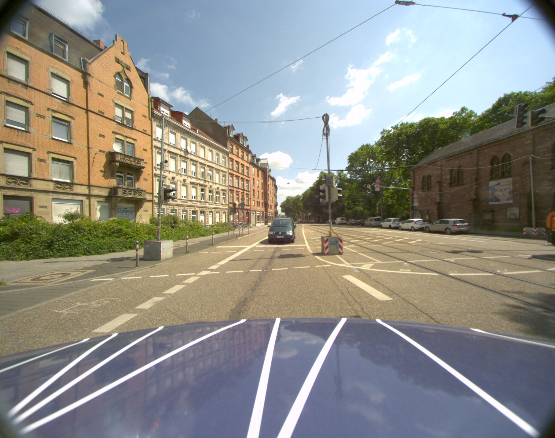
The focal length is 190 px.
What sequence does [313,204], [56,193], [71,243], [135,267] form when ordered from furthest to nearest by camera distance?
[313,204] > [56,193] > [71,243] > [135,267]

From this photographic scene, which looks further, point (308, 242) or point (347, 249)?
point (308, 242)

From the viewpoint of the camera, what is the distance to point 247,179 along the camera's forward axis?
1743 inches

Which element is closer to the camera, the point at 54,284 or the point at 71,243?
the point at 54,284

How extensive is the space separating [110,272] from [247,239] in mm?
10915

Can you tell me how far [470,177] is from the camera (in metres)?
23.8

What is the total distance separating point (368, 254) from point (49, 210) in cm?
2324

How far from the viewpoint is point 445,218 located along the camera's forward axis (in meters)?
27.1

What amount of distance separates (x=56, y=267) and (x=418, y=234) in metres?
24.5

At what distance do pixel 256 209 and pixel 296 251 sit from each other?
4042cm

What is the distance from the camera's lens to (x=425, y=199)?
1192 inches

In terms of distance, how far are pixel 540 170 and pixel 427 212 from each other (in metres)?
12.4

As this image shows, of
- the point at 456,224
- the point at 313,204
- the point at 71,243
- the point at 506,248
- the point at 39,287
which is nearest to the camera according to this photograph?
the point at 39,287

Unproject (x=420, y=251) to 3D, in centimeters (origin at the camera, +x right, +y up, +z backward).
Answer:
(653, -141, -896)

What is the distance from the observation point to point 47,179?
15.3 meters

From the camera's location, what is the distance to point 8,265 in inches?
289

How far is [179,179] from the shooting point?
2688cm

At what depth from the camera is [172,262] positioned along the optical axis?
317 inches

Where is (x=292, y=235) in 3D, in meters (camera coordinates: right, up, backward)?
(0.95, -0.94, -13.18)

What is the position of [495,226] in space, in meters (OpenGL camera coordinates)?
(23.49, -0.55, -21.12)

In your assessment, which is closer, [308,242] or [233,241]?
[308,242]

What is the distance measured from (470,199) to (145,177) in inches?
1502

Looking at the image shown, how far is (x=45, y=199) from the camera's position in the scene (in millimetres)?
15239
